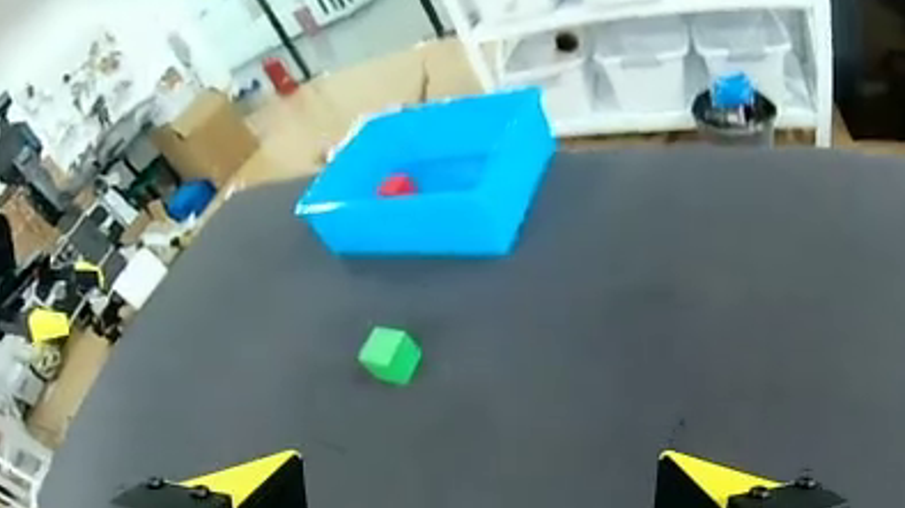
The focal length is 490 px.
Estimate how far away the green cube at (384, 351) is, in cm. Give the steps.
Real span ~ 4.2 cm
Edges: (368, 341), (415, 370)
Span in pixels = sqrt((415 - 368)**2 + (370 - 341)**2) = 55 px
Distance from the camera = focal length * real span / span in pixels = 490 * 4.2 / 55 = 37.4 cm
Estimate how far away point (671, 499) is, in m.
0.10
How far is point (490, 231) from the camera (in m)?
0.39
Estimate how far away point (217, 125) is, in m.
2.98
